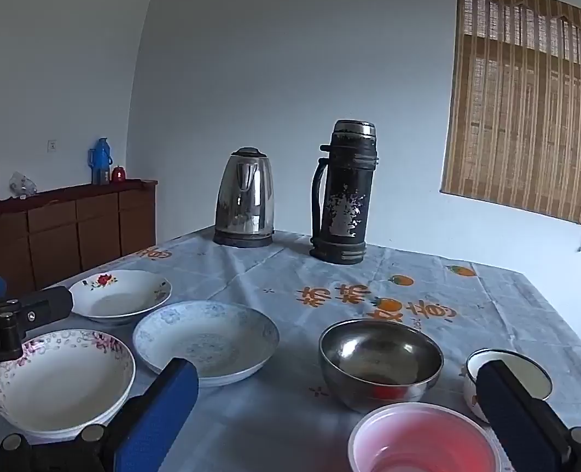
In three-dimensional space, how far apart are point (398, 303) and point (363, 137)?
It's about 14.8 in.
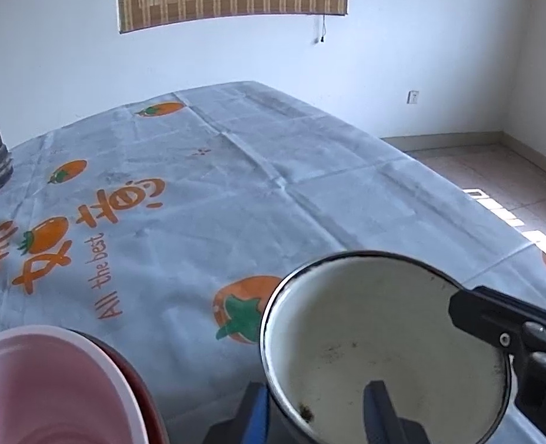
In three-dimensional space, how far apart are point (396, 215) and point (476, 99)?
It's about 111.9 in.
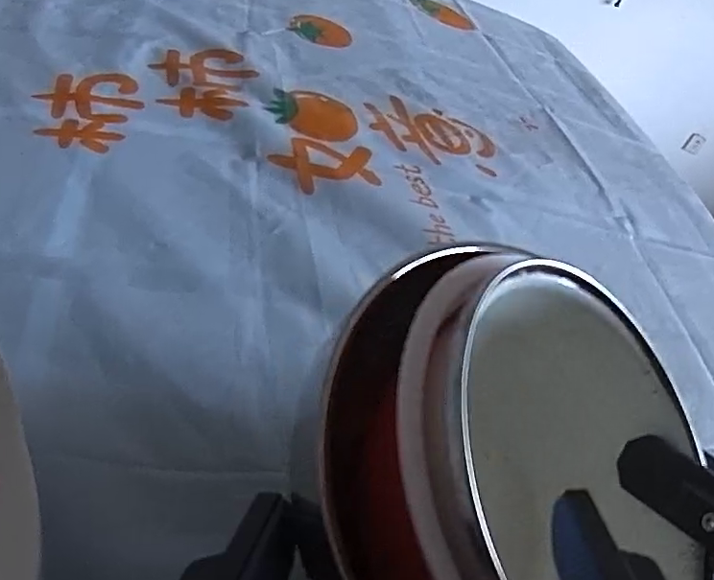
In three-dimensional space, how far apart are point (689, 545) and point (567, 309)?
It's about 3.0 in.
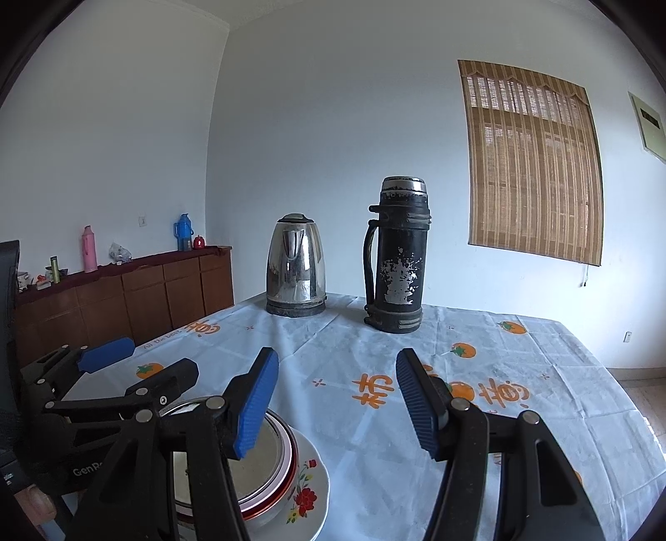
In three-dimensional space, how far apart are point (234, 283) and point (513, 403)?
It's about 103.0 in.
